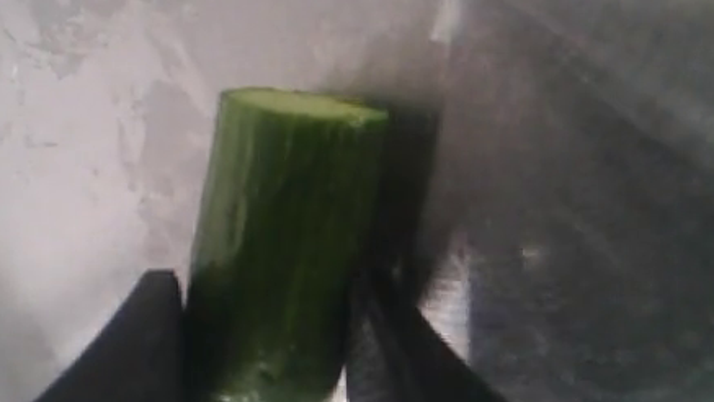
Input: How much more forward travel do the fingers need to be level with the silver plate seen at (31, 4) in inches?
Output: ~1.9 inches.
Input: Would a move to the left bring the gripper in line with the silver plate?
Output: Yes.
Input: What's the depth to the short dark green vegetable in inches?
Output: ~4.2 inches.
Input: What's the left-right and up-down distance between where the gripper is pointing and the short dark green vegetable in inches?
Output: 0.1 inches to the right, 0.6 inches up.
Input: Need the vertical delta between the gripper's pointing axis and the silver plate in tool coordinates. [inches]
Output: 1.5 inches up.
